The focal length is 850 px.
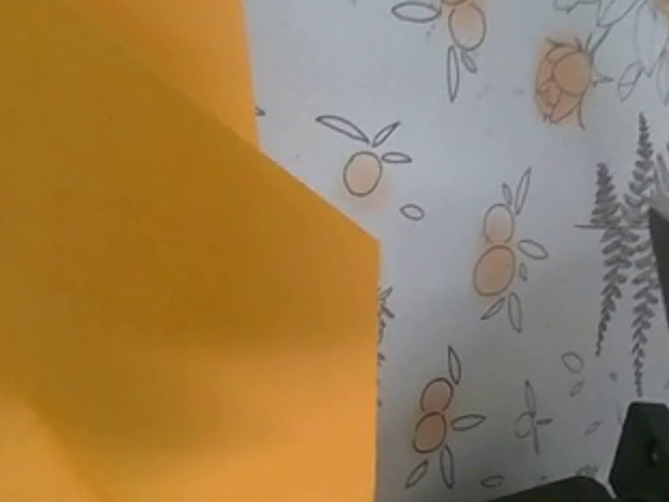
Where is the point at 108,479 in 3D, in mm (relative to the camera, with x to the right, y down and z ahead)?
(-31, 32, 123)

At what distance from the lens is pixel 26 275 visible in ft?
0.360

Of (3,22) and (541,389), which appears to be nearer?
(3,22)

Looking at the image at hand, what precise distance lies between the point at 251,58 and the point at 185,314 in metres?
0.044

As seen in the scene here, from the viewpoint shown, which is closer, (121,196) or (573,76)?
(121,196)

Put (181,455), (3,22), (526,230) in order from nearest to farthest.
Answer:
(3,22), (181,455), (526,230)

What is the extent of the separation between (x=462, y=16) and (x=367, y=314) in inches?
2.80

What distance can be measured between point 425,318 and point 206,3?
74mm

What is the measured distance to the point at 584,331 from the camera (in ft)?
0.668

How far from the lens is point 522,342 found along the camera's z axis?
0.620 feet

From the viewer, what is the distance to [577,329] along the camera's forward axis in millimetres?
202

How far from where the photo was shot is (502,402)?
18.9 cm

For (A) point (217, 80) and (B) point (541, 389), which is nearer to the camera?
(A) point (217, 80)

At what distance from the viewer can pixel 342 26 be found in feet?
0.474

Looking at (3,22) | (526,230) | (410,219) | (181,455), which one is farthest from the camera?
(526,230)

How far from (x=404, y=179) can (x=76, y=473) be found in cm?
7.5

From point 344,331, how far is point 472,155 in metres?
0.064

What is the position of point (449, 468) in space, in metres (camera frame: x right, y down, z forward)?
(0.025, 0.048, 0.182)

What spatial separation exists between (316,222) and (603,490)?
9.4 cm

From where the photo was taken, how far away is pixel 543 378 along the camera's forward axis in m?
0.197

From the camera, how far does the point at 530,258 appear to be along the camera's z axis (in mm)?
186

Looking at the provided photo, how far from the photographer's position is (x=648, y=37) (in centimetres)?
19.8

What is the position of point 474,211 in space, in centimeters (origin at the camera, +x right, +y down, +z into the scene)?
(2.9, -0.8, 17.2)
